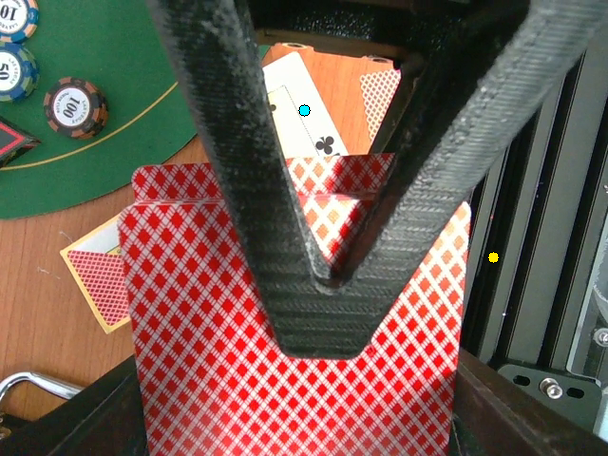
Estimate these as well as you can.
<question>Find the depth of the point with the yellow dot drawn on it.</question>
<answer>25.6 cm</answer>
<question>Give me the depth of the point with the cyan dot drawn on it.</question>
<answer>23.2 cm</answer>
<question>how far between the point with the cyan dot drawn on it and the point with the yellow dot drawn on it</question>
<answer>16.3 cm</answer>
